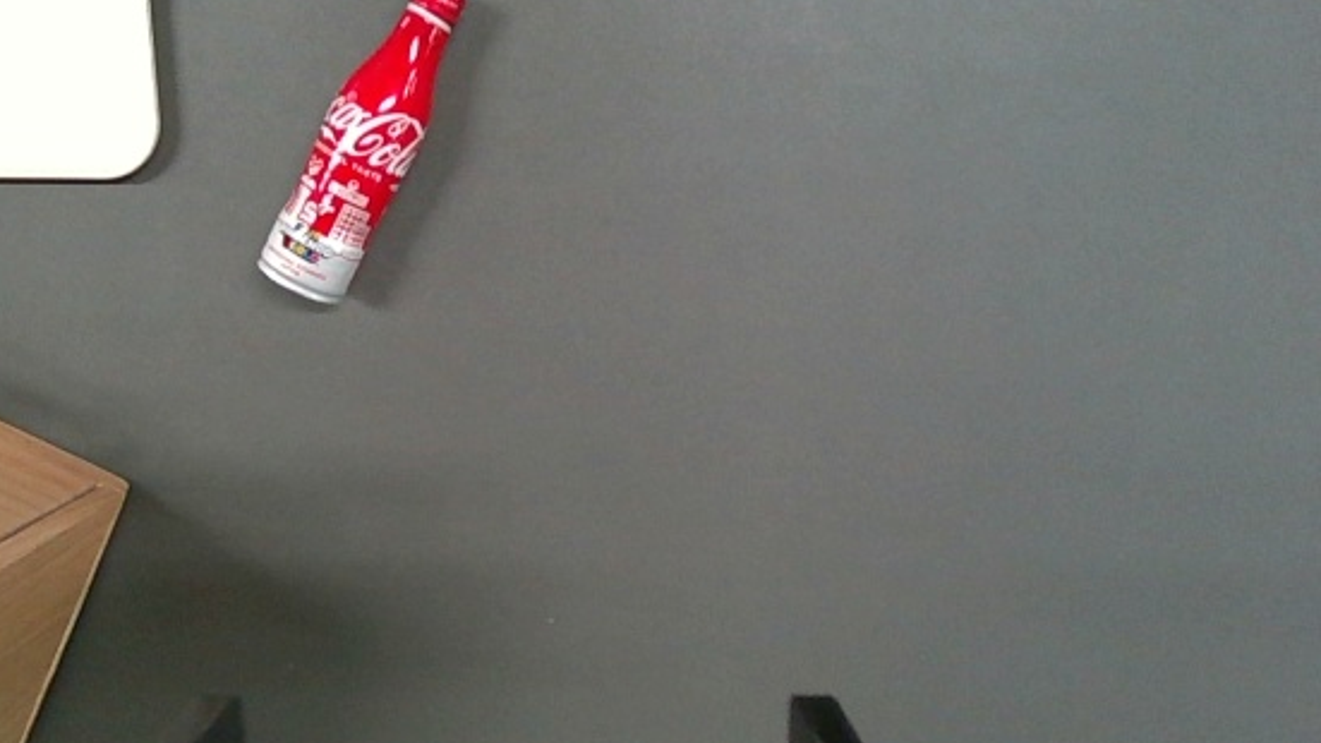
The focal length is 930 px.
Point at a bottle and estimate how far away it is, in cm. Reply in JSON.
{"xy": [360, 142], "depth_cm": 49.1}
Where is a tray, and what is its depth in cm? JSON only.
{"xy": [25, 85], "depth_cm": 54.2}
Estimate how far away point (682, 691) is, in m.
0.620
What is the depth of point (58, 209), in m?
0.560
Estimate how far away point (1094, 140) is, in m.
0.544
